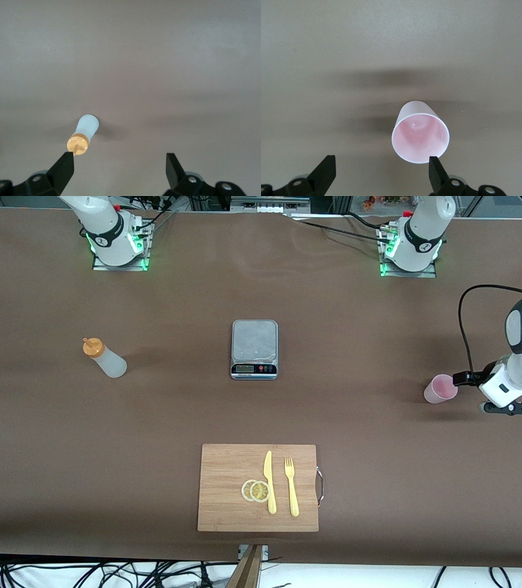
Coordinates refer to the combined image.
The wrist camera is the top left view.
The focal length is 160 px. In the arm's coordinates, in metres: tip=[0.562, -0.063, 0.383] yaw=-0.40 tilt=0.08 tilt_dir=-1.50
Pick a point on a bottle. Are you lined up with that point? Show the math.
Bottle: pixel (83, 137)
Going straight down, the gripper lands at: (123, 95)
Gap right in the picture ≈ -0.103 m
Gap up in the picture ≈ -0.085 m
Picture right, in the arm's axes = (cos(yaw), sin(yaw)) = (cos(-0.40), sin(-0.40)) = (0.921, -0.389)
Picture up, in the arm's axes = (-sin(yaw), cos(yaw)) = (0.389, 0.921)
Move = gap right × picture right + gap up × picture up = -0.103 × (0.921, -0.389) + (-0.085) × (0.389, 0.921) = (-0.128, -0.038) m
Target = tip + move = (0.562, -0.063) + (-0.128, -0.038) = (0.434, -0.101) m
Length of the move = √((-0.128)² + (-0.038)²) = 0.134 m
Lined up (within 0.02 m)? 0.134 ≥ 0.02, so no
